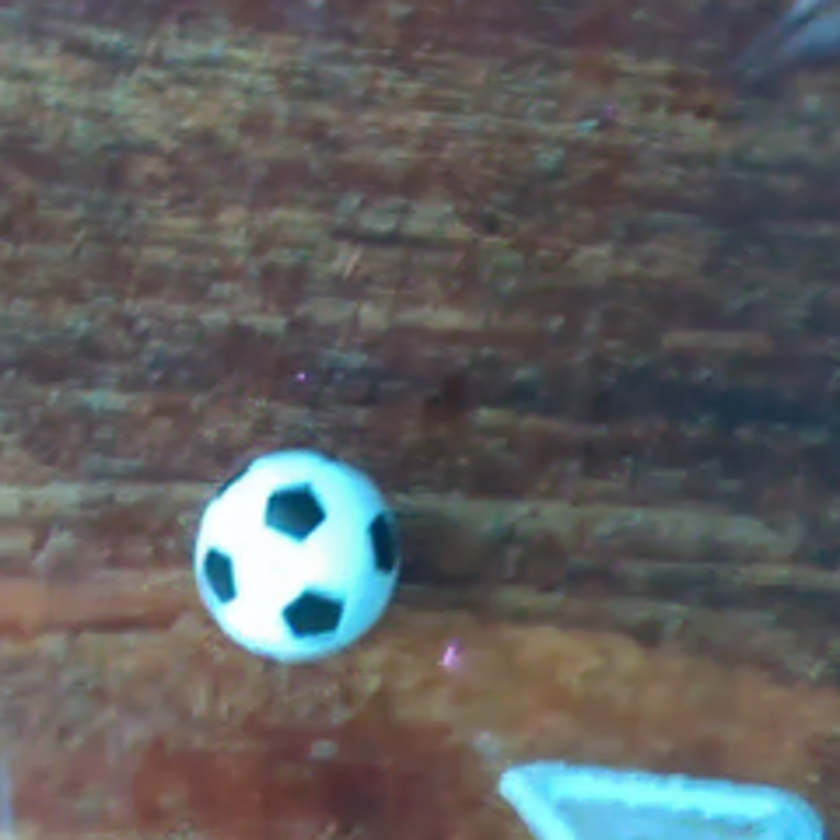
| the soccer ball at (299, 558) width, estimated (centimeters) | 3.6 |
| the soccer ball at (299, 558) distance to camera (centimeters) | 26.9 |
